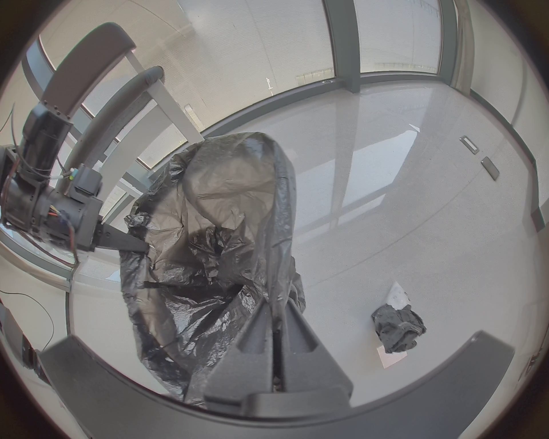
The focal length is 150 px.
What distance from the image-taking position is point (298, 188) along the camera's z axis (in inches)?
19.04

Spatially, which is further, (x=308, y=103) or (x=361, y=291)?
(x=308, y=103)

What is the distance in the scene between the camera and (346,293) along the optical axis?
1.039ft

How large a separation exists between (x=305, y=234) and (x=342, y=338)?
0.943 feet

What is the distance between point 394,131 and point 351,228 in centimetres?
52.0

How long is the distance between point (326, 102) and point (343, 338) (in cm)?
104.2

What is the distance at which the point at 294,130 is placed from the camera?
0.628 m

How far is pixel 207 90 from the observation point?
0.610m

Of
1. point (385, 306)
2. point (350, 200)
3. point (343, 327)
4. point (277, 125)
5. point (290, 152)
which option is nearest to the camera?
point (385, 306)

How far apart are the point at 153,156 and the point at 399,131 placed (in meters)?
1.385

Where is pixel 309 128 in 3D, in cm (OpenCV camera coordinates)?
(16.3, -42.4, 61.1)

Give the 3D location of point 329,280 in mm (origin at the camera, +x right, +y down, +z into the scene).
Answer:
(140, 152, 342)

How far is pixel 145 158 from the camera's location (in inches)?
29.47

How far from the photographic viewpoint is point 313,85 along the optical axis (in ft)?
2.283

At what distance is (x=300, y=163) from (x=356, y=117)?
1.342ft

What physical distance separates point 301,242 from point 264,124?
67.5cm

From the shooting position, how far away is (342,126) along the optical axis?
0.559 meters

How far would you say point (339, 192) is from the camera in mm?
436

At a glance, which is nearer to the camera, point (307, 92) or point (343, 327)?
point (343, 327)

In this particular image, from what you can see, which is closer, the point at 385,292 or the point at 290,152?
the point at 385,292

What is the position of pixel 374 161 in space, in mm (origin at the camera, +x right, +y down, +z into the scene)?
(357, -205, 443)

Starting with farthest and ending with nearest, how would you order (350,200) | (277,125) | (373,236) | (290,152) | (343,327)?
(277,125)
(290,152)
(350,200)
(373,236)
(343,327)

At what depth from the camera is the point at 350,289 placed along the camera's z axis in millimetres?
318
